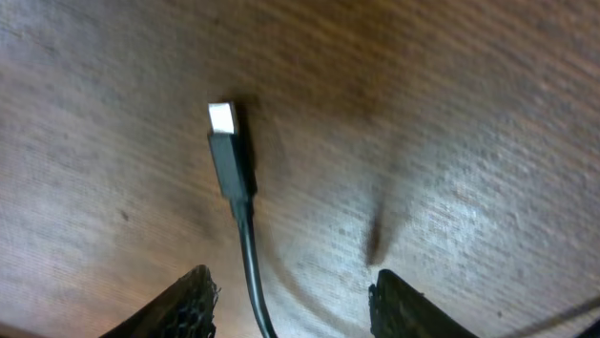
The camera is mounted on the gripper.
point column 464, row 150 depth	0.08 m
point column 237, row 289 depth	0.12 m
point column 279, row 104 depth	0.08 m
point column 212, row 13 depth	0.07 m
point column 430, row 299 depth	0.11 m
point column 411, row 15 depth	0.07 m
